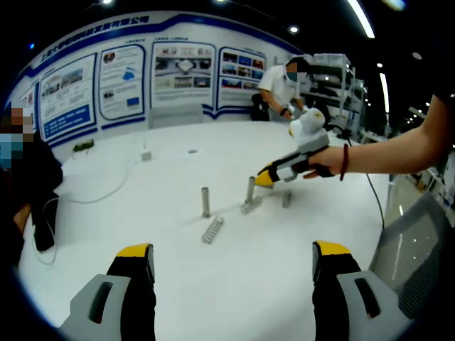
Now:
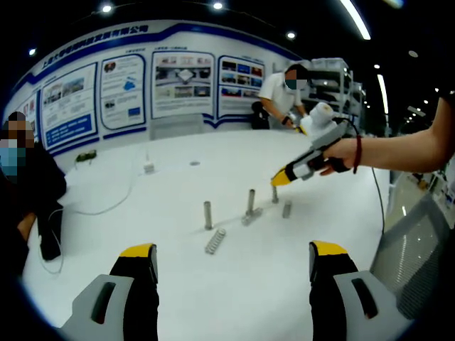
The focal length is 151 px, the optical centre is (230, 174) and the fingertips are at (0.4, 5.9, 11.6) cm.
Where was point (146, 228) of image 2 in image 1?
[142, 216]
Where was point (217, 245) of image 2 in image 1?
[215, 234]
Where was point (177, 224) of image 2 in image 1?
[173, 212]
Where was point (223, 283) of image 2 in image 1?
[221, 274]
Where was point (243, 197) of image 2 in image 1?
[242, 184]
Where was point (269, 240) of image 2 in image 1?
[268, 230]
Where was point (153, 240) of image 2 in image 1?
[149, 239]
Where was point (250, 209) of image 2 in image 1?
[249, 197]
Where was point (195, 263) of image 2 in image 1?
[192, 252]
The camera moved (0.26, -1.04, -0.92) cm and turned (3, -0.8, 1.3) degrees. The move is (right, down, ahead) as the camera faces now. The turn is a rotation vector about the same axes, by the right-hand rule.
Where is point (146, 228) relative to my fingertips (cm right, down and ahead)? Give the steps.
Match in image 1: (142, 216)
Lens distortion: too large to triangulate
Depth ≈ 25.3 cm
Right of the camera ≈ -16.8 cm
Down from the camera ≈ 10.8 cm
From the fingertips = (right, down, depth) - fingertips = (-16.8, 10.8, 25.3) - (0.4, 5.9, 11.6) = (-17.2, 4.9, 13.7) cm
Between the fingers? no
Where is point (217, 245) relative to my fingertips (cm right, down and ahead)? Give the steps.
Match in image 1: (215, 234)
Lens distortion: small
With the camera's turn undone = (215, 234) rotated by (-3, 0.8, -1.3) degrees = (218, 244)
Disparity in x = 218 - 217 = 1 px, too small to triangulate
Depth ≈ 23.3 cm
Right of the camera ≈ -2.2 cm
Down from the camera ≈ 12.0 cm
From the fingertips = (right, down, depth) - fingertips = (-2.2, 12.0, 23.3) - (0.4, 5.9, 11.6) = (-2.6, 6.1, 11.7) cm
Between the fingers? no
